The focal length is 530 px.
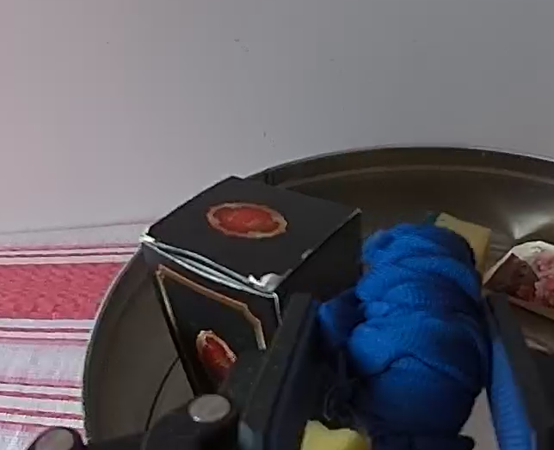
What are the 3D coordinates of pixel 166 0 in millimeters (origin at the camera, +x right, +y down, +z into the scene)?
(-59, -108, 242)

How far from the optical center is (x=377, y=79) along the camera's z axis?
27.5 cm

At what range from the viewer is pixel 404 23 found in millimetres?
259

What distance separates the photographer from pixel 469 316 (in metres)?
0.104

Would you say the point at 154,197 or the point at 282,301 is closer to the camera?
the point at 282,301

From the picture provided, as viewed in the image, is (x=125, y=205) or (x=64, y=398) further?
(x=125, y=205)

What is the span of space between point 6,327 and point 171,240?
186 millimetres

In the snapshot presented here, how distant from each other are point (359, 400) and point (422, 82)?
219 mm

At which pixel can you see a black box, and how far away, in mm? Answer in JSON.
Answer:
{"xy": [250, 242], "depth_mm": 164}

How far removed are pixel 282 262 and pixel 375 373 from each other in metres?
0.061

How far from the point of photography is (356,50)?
265 mm

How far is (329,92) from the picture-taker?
27.6cm

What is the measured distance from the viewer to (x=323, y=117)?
28.3cm

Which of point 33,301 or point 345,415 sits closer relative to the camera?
point 345,415

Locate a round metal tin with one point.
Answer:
(414, 162)

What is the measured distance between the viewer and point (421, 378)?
0.096 m

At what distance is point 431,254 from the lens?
0.112 meters

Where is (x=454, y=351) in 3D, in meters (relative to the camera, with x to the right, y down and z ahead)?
(0.034, 0.025, 0.097)

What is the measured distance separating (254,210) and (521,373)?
0.112 metres
